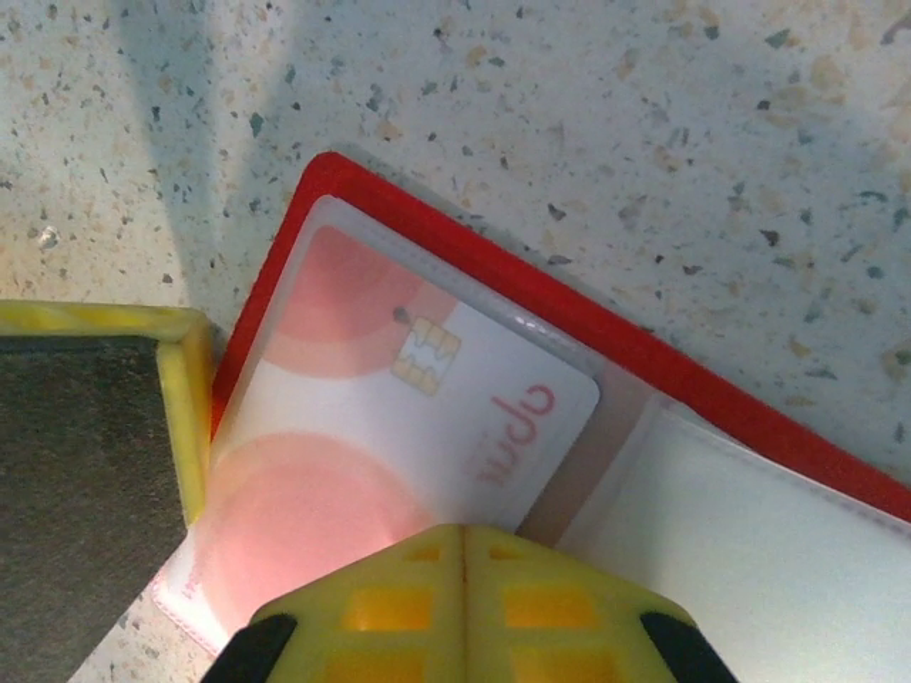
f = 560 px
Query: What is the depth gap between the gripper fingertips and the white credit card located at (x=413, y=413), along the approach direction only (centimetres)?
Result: 1.5
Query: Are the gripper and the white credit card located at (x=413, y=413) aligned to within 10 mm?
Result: no
